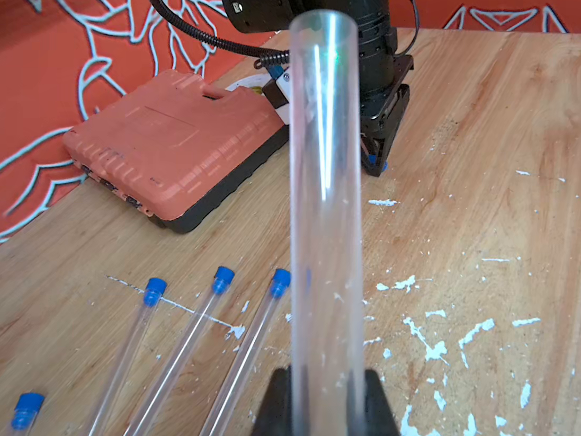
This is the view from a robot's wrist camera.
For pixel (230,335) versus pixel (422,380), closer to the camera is pixel (422,380).
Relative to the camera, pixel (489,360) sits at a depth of 235 millimeters.
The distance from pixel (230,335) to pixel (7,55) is 438 millimeters.
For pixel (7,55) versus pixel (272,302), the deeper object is pixel (7,55).
